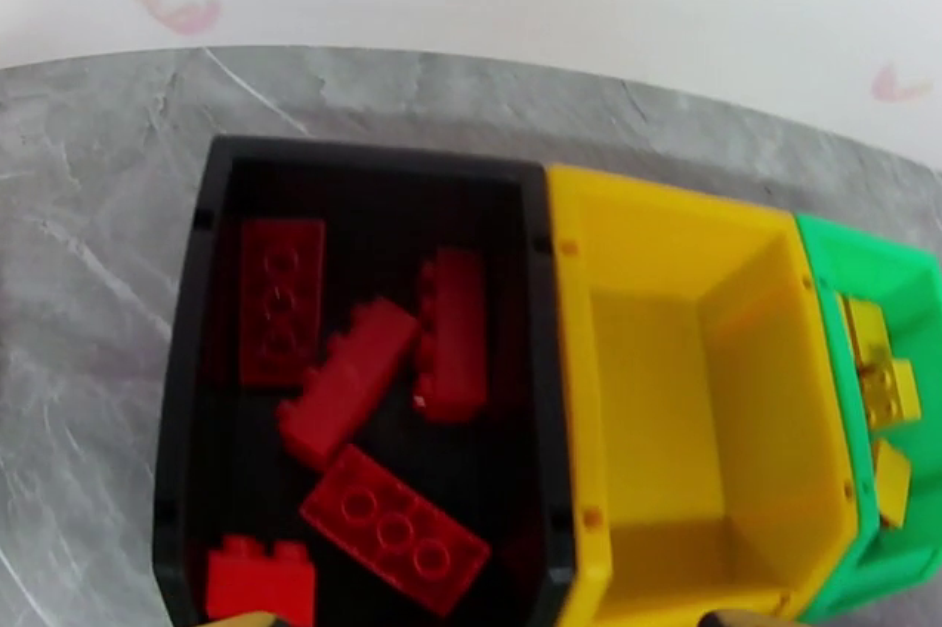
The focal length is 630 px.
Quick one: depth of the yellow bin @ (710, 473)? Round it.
28 cm

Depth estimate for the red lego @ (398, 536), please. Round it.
21 cm

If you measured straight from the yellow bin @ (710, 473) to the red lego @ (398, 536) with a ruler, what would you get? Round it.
15 cm

